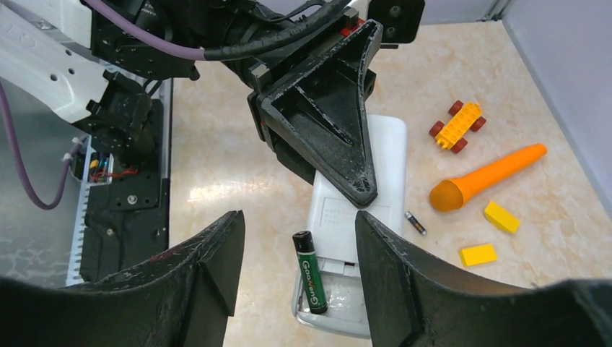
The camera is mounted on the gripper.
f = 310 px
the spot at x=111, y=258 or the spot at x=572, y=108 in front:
spot at x=111, y=258
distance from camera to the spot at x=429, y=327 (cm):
6.1
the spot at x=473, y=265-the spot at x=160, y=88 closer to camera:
spot at x=473, y=265
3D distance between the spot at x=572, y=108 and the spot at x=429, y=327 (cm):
71.9
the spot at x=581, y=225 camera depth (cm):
50.1
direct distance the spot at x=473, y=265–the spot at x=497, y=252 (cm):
5.3
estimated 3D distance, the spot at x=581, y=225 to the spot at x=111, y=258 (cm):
72.3
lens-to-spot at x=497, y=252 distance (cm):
47.5
